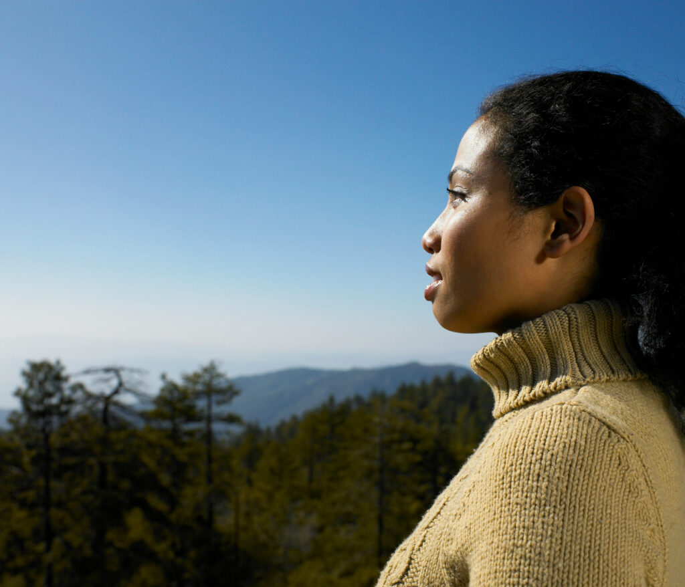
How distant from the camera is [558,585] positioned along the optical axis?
2.93ft

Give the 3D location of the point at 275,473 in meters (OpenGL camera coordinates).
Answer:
(-4.03, -10.78, -32.03)

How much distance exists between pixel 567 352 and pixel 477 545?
461 millimetres

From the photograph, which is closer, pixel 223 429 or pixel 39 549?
pixel 39 549

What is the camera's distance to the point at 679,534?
3.78ft

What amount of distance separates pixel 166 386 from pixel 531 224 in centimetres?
1926

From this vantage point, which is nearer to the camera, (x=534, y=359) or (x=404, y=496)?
(x=534, y=359)

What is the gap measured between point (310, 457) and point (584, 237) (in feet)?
117

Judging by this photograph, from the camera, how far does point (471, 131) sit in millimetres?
1457

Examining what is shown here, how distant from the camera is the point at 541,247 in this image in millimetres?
1263

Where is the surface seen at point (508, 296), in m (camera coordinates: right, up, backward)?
(0.40, -0.01, -1.29)

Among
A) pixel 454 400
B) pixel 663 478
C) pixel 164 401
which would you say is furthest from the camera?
pixel 454 400

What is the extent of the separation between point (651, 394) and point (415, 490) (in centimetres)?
2019

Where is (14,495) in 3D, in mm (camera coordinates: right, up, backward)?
(-8709, -5353, -14172)

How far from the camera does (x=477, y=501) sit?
104 cm

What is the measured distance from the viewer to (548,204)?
4.08 feet

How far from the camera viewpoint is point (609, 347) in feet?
4.05

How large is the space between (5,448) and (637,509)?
16.9 m

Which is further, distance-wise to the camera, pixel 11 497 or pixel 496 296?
pixel 11 497

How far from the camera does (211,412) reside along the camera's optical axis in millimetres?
19812

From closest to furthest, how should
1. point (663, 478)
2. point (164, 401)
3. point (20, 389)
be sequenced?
1. point (663, 478)
2. point (20, 389)
3. point (164, 401)

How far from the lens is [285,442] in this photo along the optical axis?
4494 cm

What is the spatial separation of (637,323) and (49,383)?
15538 millimetres
